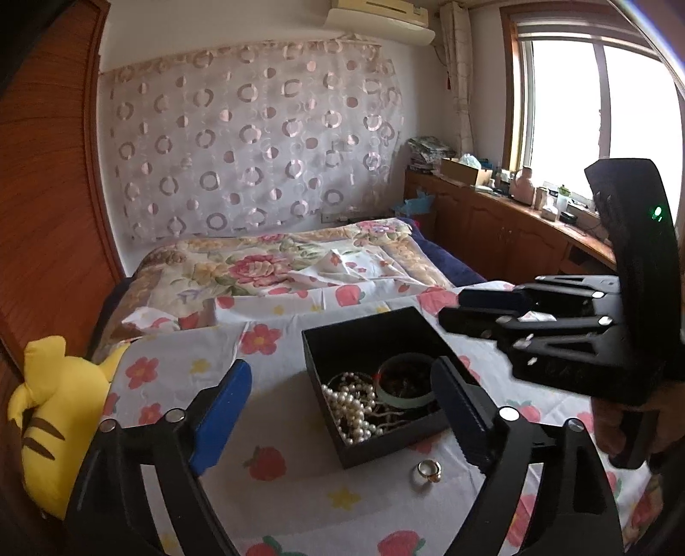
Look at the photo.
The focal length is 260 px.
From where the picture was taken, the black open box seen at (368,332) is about 27 centimeters away.
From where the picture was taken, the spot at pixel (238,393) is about 9 centimeters away.
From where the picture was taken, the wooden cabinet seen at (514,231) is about 122 centimeters away.
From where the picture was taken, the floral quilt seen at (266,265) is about 105 centimeters away.
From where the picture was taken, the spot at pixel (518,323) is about 12 centimeters away.
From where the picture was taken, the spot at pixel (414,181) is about 198 centimeters away.
